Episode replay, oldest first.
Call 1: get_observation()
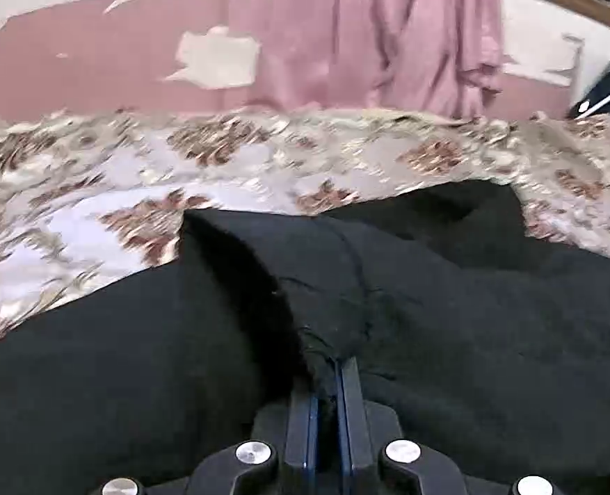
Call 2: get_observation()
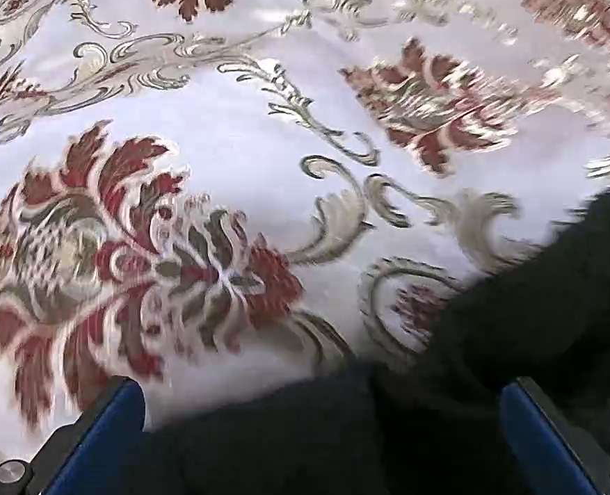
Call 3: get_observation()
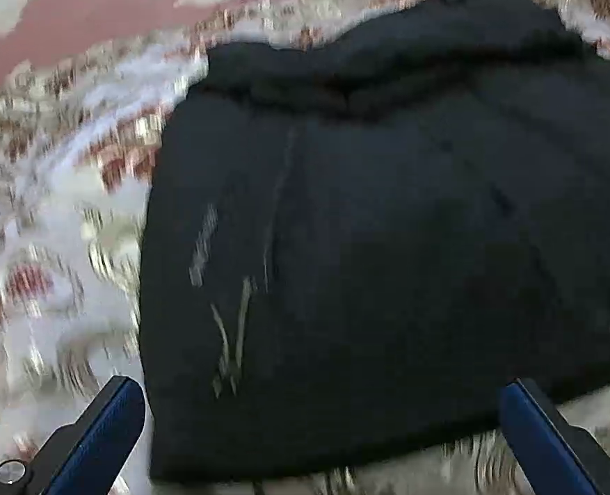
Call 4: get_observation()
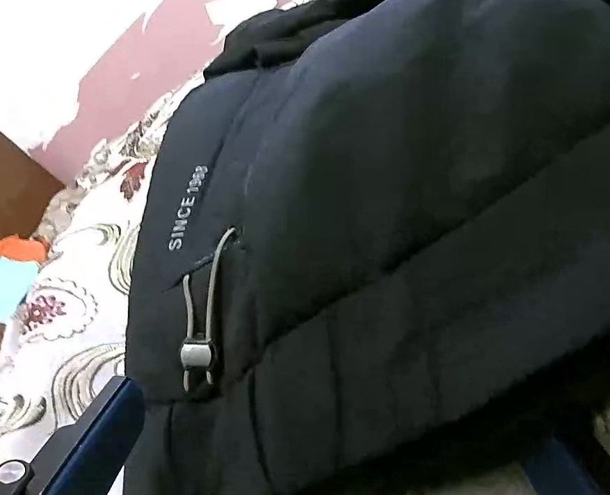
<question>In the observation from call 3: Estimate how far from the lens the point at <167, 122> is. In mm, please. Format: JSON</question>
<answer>{"estimate_mm": 356}</answer>
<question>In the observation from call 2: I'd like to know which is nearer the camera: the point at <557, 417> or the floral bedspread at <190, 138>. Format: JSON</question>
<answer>{"estimate": "point at <557, 417>"}</answer>
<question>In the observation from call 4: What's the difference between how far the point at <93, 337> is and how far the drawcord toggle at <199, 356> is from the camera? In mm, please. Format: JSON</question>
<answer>{"estimate_mm": 78}</answer>
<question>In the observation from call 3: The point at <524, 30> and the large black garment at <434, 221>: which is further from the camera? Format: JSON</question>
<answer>{"estimate": "point at <524, 30>"}</answer>
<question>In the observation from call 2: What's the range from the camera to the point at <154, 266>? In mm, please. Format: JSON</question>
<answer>{"estimate_mm": 187}</answer>
